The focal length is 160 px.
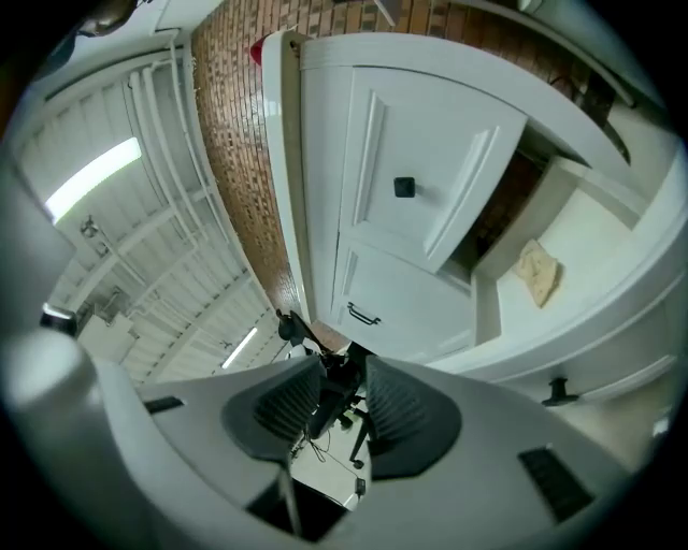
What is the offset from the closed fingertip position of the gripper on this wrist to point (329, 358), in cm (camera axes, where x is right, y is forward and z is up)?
(-8.3, 80.0, -44.8)

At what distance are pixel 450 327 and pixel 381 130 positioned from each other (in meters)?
0.441

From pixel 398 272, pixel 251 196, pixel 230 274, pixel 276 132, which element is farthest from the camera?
pixel 230 274

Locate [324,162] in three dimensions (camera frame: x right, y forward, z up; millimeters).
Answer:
(-35, 247, 194)

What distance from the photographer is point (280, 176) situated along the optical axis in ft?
0.884

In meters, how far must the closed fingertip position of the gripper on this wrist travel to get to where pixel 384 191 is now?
0.236

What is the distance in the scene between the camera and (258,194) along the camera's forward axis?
113.8 cm

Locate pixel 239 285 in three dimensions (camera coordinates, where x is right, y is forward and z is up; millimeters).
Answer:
(-1859, 2572, -187)

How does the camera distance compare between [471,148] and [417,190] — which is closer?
[471,148]

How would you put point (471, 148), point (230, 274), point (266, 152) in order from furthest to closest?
point (230, 274), point (266, 152), point (471, 148)

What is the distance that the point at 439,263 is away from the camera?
0.886ft

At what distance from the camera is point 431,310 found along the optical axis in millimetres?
363

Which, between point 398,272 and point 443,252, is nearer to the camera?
point 443,252

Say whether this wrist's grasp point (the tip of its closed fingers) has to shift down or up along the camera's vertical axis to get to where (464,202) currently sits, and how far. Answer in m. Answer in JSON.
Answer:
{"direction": "up", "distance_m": 0.152}

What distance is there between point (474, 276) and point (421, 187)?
0.605ft

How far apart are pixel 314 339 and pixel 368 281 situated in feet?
2.572

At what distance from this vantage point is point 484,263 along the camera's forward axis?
0.226m

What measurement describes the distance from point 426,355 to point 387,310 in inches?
10.35

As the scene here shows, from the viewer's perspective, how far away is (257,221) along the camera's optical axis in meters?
1.394

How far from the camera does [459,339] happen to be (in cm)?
37.1

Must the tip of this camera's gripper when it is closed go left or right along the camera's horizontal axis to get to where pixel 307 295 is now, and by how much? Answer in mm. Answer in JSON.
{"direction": "left", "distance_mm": 134}

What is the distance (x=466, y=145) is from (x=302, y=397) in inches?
11.59

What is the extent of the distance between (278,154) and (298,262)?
0.922 ft

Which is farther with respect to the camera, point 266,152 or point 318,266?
point 266,152

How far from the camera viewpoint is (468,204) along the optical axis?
181mm

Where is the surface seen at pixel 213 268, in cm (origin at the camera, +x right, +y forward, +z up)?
(-198.5, 206.7, 10.1)

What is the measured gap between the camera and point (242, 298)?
2853 mm
